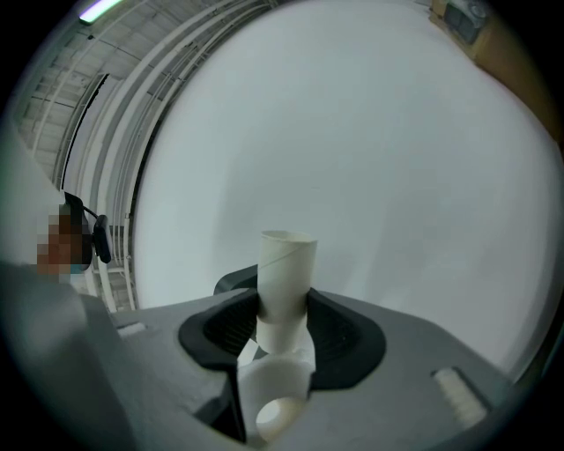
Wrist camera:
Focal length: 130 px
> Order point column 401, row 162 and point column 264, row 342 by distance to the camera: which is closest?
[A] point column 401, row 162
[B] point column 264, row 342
B
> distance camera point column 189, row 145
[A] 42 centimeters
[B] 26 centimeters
A
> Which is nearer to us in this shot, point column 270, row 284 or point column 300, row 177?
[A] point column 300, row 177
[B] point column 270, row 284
B
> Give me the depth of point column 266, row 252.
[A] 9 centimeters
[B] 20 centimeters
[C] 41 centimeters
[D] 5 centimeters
A
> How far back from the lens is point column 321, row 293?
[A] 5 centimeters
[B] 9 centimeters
B
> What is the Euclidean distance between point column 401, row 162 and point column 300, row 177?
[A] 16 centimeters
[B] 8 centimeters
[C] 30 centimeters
A
